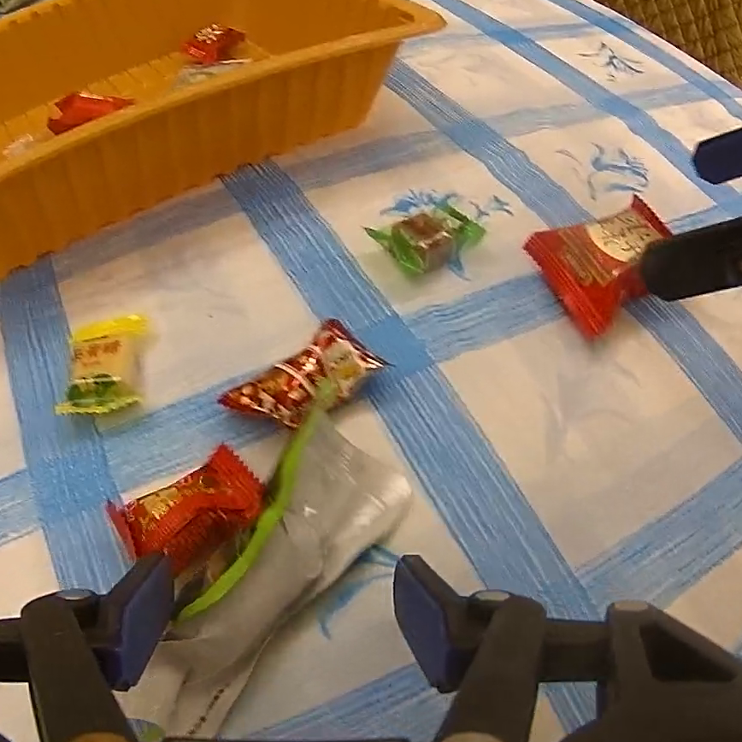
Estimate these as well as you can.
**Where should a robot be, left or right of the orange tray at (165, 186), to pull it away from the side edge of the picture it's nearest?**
right

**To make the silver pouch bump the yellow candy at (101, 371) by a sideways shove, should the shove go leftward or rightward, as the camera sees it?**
leftward

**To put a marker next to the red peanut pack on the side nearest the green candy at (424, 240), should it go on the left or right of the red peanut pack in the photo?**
right

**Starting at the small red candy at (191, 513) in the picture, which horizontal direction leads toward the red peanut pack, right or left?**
right

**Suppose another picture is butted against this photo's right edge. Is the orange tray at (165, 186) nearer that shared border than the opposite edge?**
no

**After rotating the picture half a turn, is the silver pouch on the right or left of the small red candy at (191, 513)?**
left

